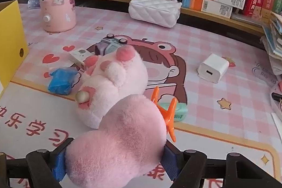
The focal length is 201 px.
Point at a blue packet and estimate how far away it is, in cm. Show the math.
Position in the image: (60, 81)
Edge pixels: (51, 78), (74, 82)
Apparent span = √((74 - 51)² + (82 - 78)²) = 23 px
Actual span ≈ 3.4 cm
Distance from the camera = focal length × actual span / apparent span = 201 × 3.4 / 23 = 29.7 cm
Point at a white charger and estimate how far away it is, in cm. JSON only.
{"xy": [212, 71], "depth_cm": 31.5}
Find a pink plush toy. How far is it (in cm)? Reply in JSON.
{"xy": [122, 144], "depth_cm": 11.0}
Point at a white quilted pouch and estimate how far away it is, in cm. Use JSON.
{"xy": [153, 9], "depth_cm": 44.1}
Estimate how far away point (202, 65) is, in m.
0.325
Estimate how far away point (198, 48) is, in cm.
40.4
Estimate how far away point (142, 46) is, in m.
0.401
